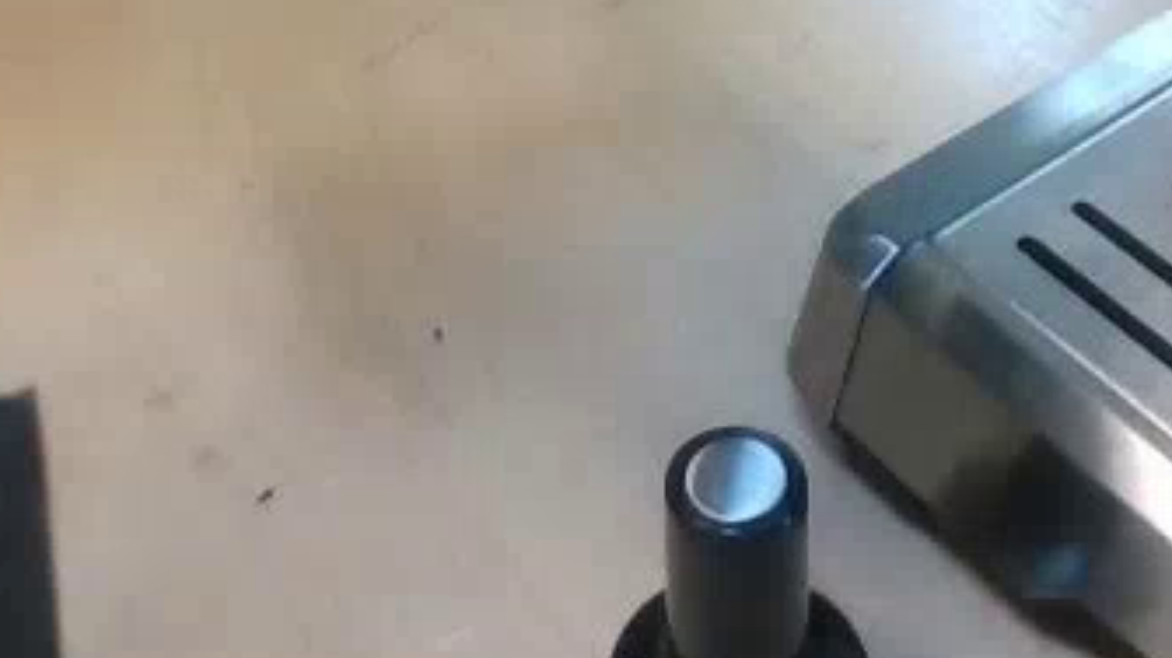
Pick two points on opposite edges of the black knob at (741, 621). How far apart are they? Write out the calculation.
Real size ≈ 4.0 cm
Opposite edges: (634, 621), (844, 621)
Size in the image = 844 - 634 = 210 px
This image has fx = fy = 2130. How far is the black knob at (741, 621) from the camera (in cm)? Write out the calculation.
Distance from the camera = focal length × real size / size in the image = 2130 × 4.0 / 210 = 40.6 cm
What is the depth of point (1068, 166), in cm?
44.0
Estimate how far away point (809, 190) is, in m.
0.517
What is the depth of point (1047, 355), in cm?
40.1
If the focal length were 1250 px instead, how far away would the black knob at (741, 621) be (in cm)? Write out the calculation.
Distance from the camera = focal length × real size / size in the image = 1250 × 4.0 / 210 = 23.8 cm
